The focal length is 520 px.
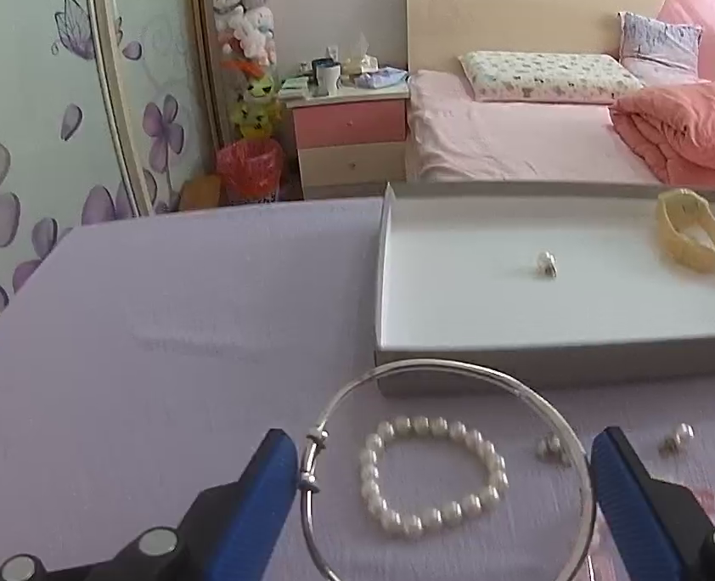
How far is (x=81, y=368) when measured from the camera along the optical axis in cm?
32.6

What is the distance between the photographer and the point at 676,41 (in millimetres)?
1744

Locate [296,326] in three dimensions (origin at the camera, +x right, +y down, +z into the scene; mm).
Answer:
(-40, 23, 338)

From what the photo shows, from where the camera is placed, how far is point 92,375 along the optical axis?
0.32 m

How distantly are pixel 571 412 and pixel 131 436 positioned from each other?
247mm

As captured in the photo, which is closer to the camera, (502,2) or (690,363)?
(690,363)

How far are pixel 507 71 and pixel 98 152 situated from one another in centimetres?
138.8

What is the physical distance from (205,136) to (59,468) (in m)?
2.10

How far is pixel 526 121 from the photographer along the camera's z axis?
4.976 feet

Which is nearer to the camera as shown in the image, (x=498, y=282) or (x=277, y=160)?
(x=498, y=282)

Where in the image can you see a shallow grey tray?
(619, 362)

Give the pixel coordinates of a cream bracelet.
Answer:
[691, 242]

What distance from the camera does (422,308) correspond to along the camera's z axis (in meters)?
0.34

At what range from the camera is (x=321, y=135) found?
1.95 metres

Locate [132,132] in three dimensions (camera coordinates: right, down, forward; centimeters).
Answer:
(-70.0, -47.7, 144.3)

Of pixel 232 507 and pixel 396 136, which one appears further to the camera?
pixel 396 136

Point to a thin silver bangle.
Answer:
[448, 501]

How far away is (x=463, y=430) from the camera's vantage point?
24.8 centimetres

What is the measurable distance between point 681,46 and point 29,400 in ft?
7.98

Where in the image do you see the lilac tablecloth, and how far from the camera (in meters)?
(152, 416), 0.285 meters

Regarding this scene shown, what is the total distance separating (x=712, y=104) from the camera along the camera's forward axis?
103.1 centimetres
